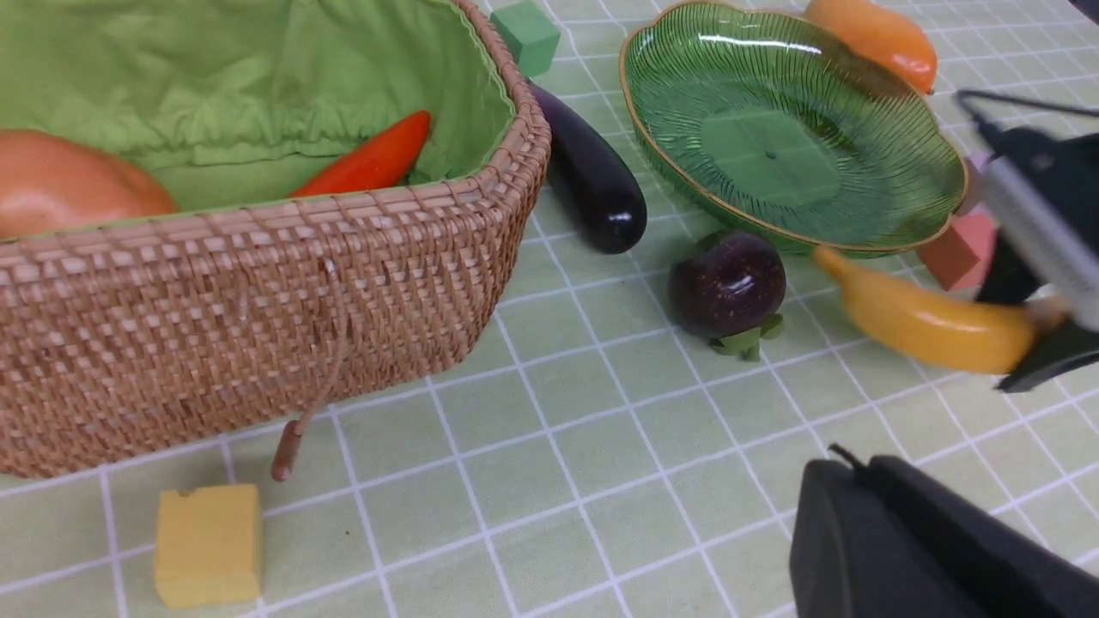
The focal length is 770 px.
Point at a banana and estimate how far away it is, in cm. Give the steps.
Position in the image: (927, 322)
Edges: (905, 355), (926, 289)
Size in pixels = √((926 - 905)² + (355 - 289)²) = 69 px
True size ≈ 3.5 cm
Distance = focal length × true size / size in pixels = 770 × 3.5 / 69 = 39.1 cm
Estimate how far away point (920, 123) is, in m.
0.574
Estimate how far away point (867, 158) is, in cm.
57.7
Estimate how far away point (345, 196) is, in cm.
28.2
